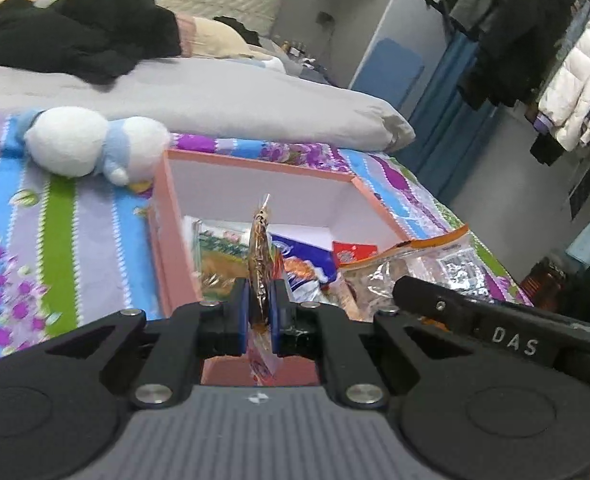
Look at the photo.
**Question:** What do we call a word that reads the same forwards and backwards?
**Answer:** It is called a palindrome.

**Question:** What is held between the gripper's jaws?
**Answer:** A thin, shiny brown packet

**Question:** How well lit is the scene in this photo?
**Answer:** It is fairly evenly lit, with no very harsh shadows.

**Question:** How much distance separates the camera from the pink box at (251, 165)?
**Answer:** From where the picture was taken, the pink box at (251, 165) is about 1.7ft away.

**Question:** How far away from the viewer does point (555, 202) sit?
**Answer:** Point (555, 202) sits 6.0ft from the camera.

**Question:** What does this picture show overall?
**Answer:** A black gripper holds a thin shiny packet in front of a pink box of packaged items on a colourful bedspread, with clothes hanging in the background.

**Question:** Estimate the distance that separates the pink box at (251, 165) and the thin brown snack packet at (259, 257).
**Answer:** Straight-line distance, the pink box at (251, 165) to the thin brown snack packet at (259, 257): 1.2ft.

**Question:** Report the depth value at the thin brown snack packet at (259, 257).
**Answer:** From the viewpoint of this photo, the thin brown snack packet at (259, 257) is 0.5ft away.

